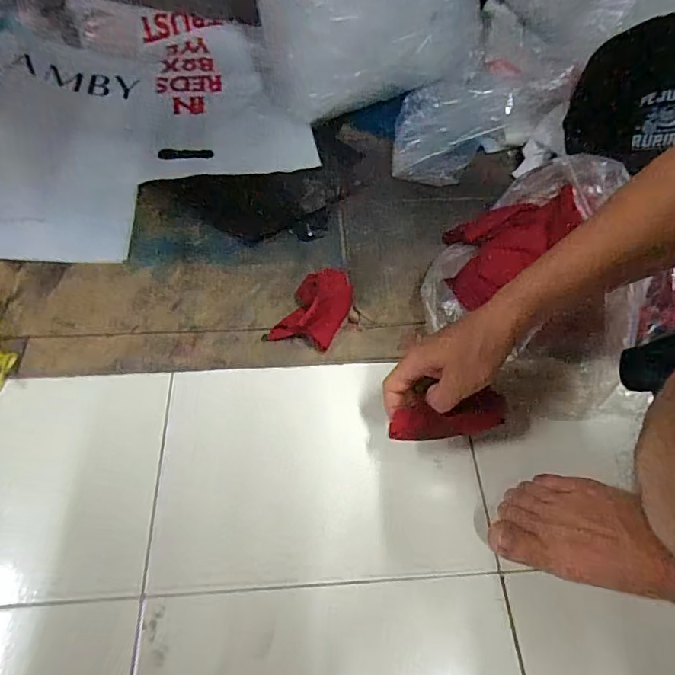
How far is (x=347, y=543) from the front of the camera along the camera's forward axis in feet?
1.426

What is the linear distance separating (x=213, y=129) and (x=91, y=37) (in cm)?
31.7

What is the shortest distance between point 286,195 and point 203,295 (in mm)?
183

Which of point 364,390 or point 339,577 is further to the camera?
point 364,390

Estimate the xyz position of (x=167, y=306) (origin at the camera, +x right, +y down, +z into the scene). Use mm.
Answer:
(-195, -35, 559)

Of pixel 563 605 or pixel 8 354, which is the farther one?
pixel 8 354

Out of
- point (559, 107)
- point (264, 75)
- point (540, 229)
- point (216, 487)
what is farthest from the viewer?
point (264, 75)

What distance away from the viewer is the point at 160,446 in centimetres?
49.3

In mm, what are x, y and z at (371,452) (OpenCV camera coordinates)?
(33, 113, 481)

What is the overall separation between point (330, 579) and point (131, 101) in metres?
0.735

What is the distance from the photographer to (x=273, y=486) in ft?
1.562

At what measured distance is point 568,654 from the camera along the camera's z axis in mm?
389

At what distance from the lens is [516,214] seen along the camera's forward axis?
56.0 cm

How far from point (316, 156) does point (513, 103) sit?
10.73 inches

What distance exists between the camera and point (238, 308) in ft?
1.858

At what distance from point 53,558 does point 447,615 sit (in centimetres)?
34.4

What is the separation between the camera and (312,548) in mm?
435

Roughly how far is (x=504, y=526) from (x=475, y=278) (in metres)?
0.265

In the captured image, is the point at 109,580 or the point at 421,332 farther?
the point at 421,332

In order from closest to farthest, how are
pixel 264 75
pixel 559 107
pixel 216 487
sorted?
pixel 216 487, pixel 559 107, pixel 264 75

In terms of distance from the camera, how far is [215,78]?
0.785 metres

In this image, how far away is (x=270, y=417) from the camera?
20.09 inches

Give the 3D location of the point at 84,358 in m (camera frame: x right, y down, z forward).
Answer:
(-0.273, 0.023, 0.526)
